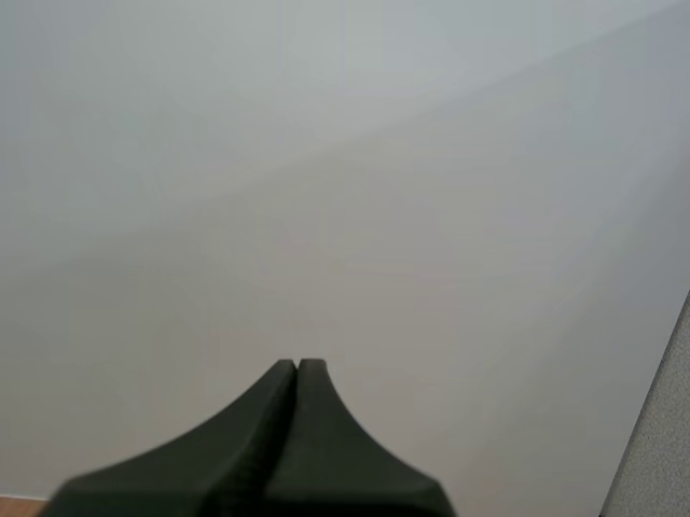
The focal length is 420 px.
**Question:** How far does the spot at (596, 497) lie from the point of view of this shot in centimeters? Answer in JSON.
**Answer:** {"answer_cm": 46}

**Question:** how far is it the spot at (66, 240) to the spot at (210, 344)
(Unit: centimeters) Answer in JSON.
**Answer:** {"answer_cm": 13}

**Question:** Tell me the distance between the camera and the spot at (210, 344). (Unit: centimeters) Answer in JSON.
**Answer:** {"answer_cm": 35}

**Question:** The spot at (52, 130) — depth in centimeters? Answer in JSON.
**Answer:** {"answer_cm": 29}

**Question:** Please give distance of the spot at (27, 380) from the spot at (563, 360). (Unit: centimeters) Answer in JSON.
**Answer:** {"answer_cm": 48}

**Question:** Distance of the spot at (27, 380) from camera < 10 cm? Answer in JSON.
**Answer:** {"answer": false}

